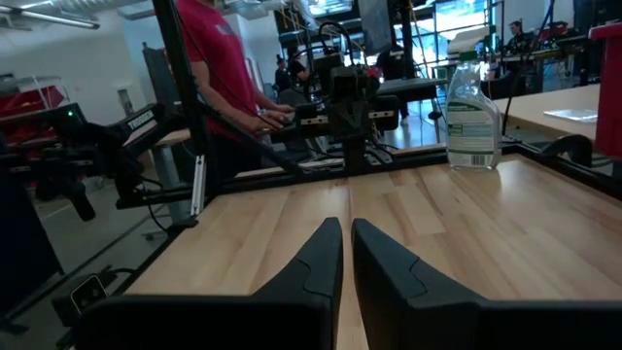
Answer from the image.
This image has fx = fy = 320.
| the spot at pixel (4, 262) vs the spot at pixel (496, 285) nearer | The spot at pixel (496, 285) |
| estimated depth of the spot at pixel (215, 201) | 777mm |
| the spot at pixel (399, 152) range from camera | 819mm |
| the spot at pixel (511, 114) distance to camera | 927mm |
